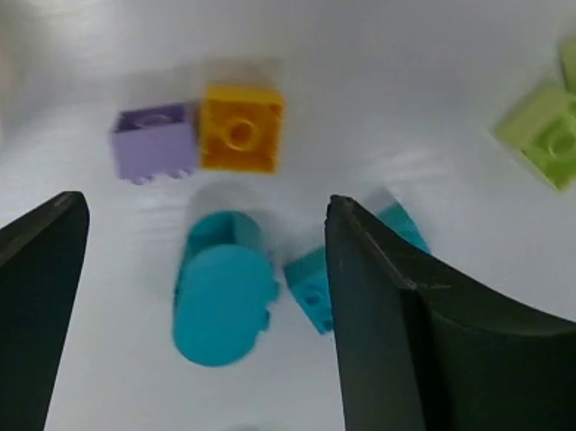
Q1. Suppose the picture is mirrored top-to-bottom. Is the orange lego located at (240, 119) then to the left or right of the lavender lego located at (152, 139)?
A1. Right.

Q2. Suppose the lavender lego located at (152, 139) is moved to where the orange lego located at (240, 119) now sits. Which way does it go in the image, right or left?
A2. Right.

